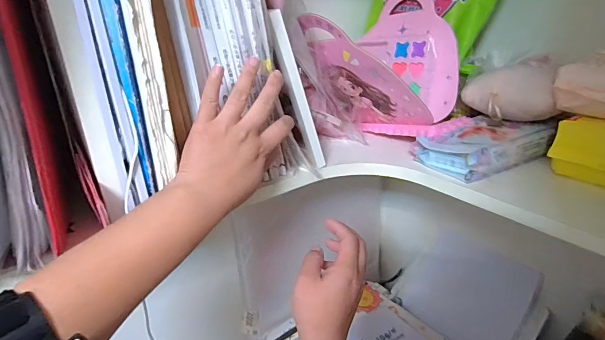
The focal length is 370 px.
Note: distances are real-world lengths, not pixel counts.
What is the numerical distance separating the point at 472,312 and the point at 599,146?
19.31 inches

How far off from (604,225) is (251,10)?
1.339 feet

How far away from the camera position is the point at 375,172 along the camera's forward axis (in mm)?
474

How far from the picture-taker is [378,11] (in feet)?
2.119

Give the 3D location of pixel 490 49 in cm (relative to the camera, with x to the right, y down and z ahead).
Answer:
(31.8, -20.4, 61.8)

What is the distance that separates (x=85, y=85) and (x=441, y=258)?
2.524 ft

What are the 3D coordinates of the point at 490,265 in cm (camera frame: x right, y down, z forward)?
(38.5, 19.5, 74.9)

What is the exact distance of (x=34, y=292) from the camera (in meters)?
0.236

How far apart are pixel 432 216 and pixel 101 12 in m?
0.767

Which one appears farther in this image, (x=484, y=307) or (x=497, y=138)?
(x=484, y=307)

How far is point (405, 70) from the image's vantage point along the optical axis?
1.833 ft

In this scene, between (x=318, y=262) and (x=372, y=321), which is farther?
(x=372, y=321)

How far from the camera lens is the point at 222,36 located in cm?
36.7

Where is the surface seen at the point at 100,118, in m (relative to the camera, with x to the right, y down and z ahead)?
(-0.166, -0.043, 0.301)

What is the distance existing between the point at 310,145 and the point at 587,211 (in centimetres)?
30.5

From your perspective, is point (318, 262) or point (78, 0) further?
point (318, 262)

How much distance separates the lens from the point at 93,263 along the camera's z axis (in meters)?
0.254

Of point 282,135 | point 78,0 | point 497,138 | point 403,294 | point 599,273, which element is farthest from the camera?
point 403,294

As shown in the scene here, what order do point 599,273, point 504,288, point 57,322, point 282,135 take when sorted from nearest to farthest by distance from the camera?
point 57,322, point 282,135, point 599,273, point 504,288

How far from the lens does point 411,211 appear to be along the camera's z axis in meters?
0.887

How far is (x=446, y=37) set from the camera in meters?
0.534

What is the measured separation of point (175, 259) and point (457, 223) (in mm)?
687

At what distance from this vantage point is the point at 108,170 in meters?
0.319
